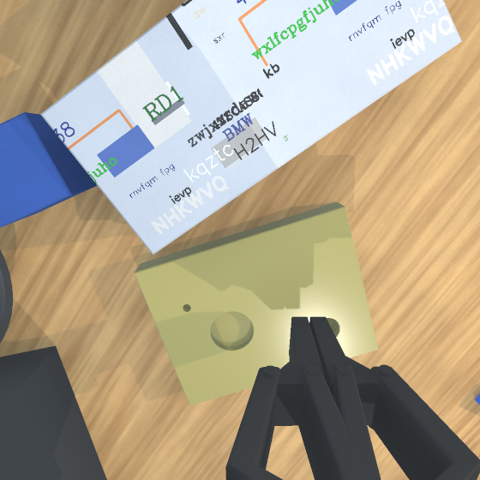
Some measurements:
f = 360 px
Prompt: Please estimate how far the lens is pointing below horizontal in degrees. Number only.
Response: 74

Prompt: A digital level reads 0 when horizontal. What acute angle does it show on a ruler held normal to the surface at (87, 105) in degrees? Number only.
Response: 90

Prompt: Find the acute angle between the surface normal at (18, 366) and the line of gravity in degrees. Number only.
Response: 90

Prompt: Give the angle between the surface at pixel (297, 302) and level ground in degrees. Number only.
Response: 0

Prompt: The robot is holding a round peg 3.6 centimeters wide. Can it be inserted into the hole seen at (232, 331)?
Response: No

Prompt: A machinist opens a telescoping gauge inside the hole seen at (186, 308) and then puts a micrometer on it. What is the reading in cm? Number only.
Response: 0.4

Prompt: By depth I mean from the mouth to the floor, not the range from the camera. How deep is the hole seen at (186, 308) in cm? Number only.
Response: 0.5

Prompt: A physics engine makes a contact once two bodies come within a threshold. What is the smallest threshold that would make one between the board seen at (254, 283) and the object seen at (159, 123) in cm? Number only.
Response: 1.3

